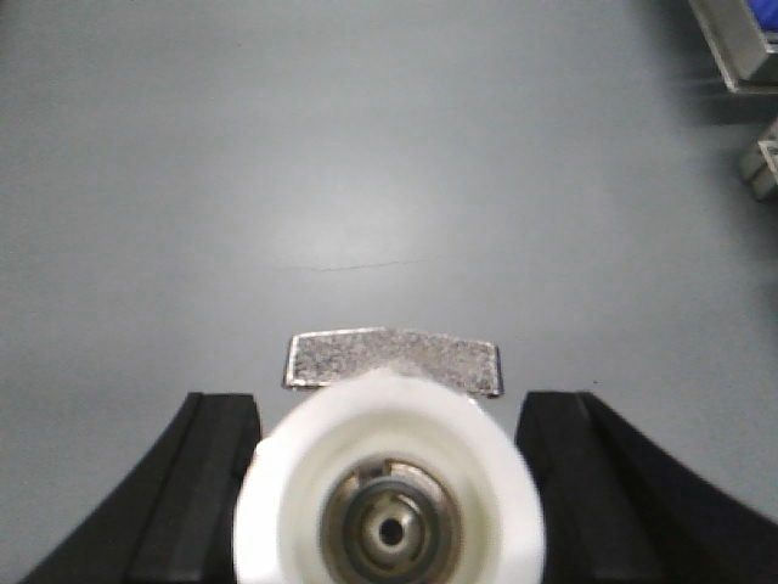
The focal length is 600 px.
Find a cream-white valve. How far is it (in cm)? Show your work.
Location: (387, 481)
Edge pixels: (254, 456), (520, 456)
Size in pixels = 520 - 254 = 266 px
True size ~ 4.2 cm
Distance from the camera = focal length * true size / size in pixels = 600 * 4.2 / 266 = 9.5 cm
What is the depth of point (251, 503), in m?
0.089
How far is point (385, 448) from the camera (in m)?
0.102
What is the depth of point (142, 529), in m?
0.076
